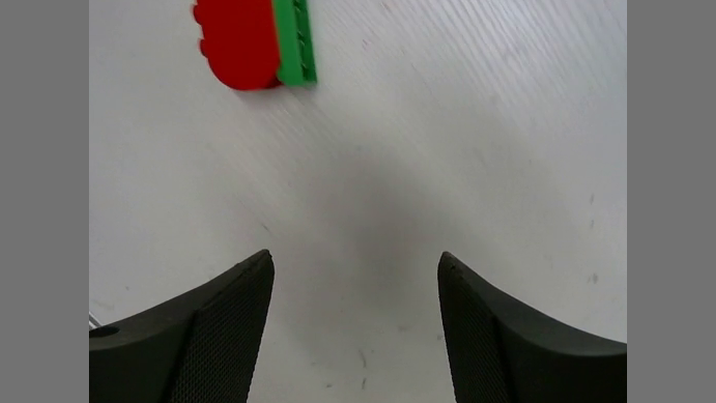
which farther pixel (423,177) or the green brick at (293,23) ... pixel (423,177)
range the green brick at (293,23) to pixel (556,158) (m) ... 0.159
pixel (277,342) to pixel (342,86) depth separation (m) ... 0.056
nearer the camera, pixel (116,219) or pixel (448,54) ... pixel (448,54)
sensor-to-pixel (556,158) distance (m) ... 0.228
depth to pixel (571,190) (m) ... 0.232
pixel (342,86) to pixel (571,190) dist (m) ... 0.146
